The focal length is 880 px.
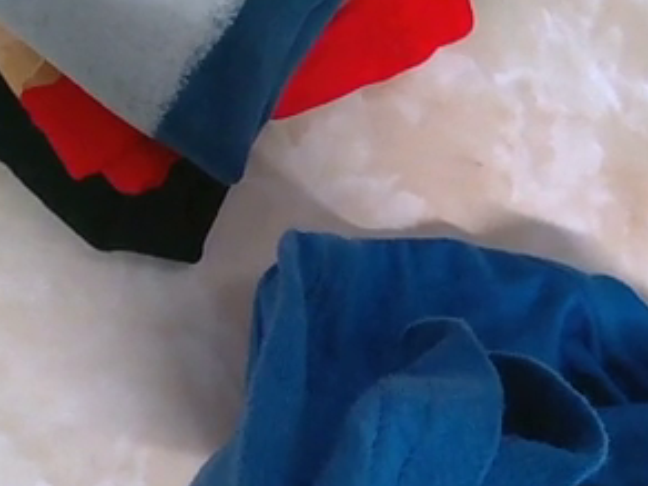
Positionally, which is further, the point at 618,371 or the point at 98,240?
the point at 618,371

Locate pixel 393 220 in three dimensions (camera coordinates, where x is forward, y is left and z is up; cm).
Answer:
(32.6, -2.6, 0.8)

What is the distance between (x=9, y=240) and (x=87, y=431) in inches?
2.50

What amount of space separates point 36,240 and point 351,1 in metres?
0.12

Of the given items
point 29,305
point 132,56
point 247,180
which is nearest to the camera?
point 132,56

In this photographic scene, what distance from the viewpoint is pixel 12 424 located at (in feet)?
0.85

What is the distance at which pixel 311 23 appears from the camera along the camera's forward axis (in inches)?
9.90

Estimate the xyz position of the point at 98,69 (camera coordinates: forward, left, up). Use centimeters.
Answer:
(21.9, 5.5, 4.2)

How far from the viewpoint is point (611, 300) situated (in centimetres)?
32.2

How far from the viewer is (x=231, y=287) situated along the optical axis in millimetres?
295

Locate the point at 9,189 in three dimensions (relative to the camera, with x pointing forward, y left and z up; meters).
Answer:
(0.273, 0.097, 0.016)

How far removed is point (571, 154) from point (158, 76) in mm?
202

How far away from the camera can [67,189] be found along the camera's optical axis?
263mm

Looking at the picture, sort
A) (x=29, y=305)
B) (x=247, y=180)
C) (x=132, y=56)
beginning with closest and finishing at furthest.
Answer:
(x=132, y=56) → (x=29, y=305) → (x=247, y=180)

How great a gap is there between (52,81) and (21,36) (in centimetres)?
1.5

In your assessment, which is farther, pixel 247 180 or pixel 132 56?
pixel 247 180

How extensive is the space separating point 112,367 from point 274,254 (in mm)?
68

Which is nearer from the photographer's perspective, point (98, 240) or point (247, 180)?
point (98, 240)

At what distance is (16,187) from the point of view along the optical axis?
0.27 meters

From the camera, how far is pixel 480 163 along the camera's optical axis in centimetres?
34.6

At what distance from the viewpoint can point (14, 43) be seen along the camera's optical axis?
22.6 cm

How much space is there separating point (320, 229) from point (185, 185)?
5.9 centimetres

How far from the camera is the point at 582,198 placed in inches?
14.30
